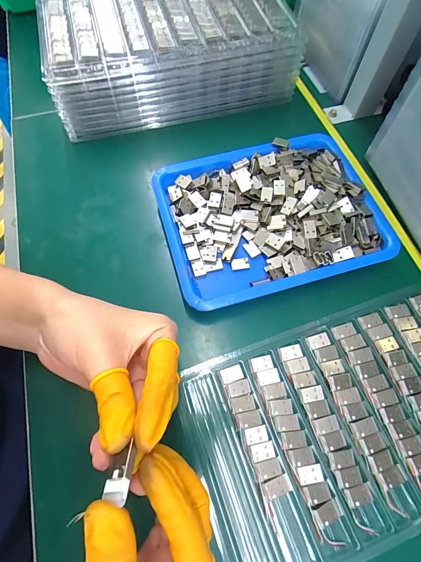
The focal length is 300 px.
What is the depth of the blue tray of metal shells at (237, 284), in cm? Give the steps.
Endpoints: (171, 260), (375, 201)
True size ≈ 22.0 cm
Apparent size = sqrt((375 - 171)^2 + (260 - 201)^2) = 212 px
Depth = focal length * true size / apparent size = 300 * 22.0 / 212 = 31.1 cm
